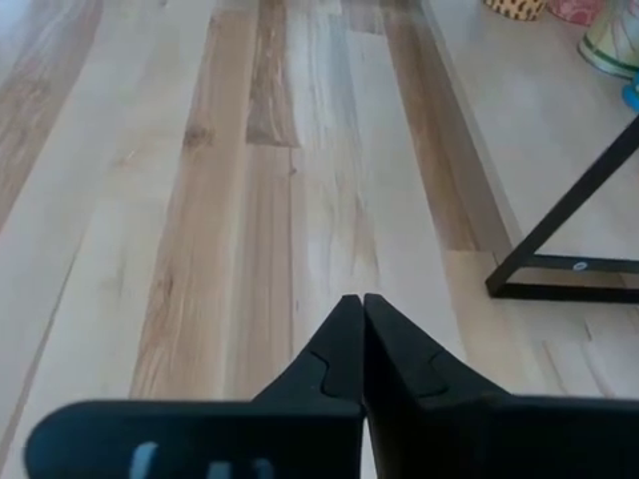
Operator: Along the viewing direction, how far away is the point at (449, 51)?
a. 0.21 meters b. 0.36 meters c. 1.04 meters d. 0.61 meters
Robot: b
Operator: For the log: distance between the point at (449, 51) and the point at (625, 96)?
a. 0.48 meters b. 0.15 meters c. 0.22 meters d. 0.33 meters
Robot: b
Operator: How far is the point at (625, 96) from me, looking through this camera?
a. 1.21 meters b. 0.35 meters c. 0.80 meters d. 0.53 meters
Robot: b
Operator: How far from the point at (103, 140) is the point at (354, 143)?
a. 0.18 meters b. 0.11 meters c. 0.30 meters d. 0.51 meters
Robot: a
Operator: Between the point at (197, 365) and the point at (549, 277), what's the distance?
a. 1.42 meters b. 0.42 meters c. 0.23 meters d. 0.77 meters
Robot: c
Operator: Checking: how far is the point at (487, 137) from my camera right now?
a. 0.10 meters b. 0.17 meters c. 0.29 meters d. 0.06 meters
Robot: c
